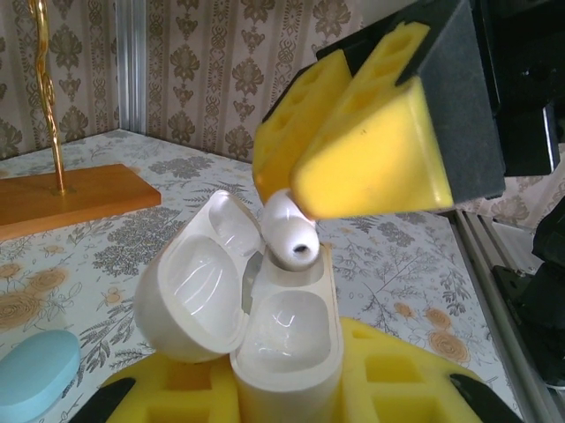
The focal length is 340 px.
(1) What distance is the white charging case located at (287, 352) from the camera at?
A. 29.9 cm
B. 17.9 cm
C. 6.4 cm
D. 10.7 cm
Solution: C
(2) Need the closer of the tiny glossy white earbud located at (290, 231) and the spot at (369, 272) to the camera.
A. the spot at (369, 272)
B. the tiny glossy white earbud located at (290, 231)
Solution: B
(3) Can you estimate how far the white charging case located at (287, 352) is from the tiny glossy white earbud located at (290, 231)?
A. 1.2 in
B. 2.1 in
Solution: A
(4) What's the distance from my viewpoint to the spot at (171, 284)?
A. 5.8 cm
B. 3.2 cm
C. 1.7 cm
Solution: A
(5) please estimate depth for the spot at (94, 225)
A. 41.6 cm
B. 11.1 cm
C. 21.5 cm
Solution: A
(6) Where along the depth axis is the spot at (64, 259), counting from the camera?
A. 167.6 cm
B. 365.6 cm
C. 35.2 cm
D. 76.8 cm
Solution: C
